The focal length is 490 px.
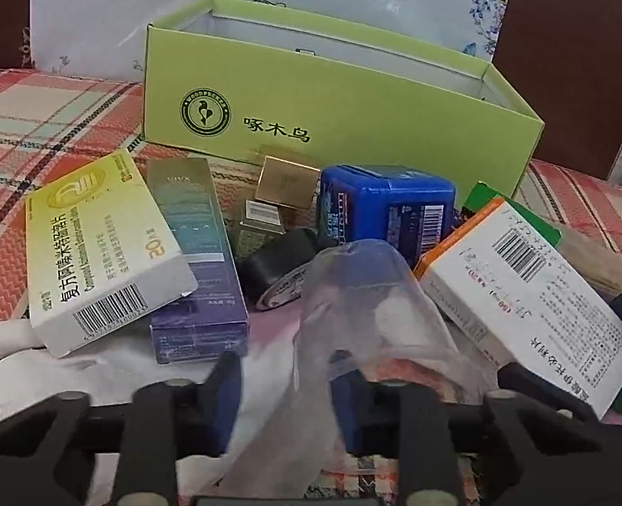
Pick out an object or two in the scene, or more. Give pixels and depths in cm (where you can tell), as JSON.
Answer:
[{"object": "crumpled clear plastic bag", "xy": [359, 298]}, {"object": "purple gradient carton", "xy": [194, 265]}, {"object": "small gold-capped bottle", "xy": [277, 205], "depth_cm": 26.3}, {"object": "blue plastic case", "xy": [386, 212], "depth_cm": 23.2}, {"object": "open lime-green cardboard box", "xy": [333, 106], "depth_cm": 31.3}, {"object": "black tape roll", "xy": [280, 271], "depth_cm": 22.0}]

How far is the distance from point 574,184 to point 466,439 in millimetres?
456

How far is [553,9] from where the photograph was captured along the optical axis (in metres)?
0.421

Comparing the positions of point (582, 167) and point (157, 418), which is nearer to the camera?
point (157, 418)

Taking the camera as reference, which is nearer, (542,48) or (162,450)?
(162,450)

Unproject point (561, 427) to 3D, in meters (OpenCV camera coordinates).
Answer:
(0.049, 0.034, 0.082)

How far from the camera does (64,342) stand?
0.169 metres

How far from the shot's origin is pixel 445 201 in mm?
243

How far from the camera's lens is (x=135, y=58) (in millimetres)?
451

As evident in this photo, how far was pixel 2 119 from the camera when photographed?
0.329 meters

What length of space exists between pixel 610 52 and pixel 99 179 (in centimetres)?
52.8

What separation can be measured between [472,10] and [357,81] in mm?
224

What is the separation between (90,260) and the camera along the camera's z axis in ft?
0.599

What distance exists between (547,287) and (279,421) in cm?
14.0

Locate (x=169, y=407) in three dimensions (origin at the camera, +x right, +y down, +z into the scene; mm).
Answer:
(-27, 30, 87)

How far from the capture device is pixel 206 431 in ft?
0.306

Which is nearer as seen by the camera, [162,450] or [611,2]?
[162,450]

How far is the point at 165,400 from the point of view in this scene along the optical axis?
0.295 feet
